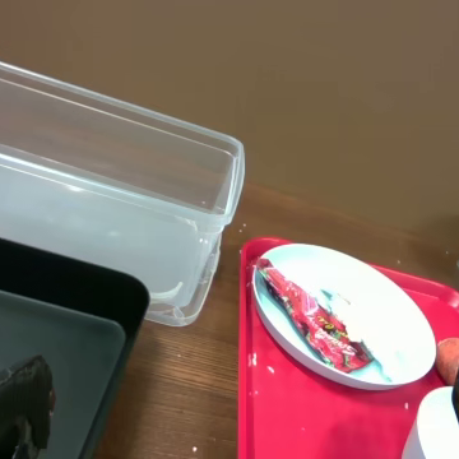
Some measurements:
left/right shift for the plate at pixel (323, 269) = right by 0.073 m
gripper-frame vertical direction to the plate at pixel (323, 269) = down
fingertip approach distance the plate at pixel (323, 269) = 0.322 m
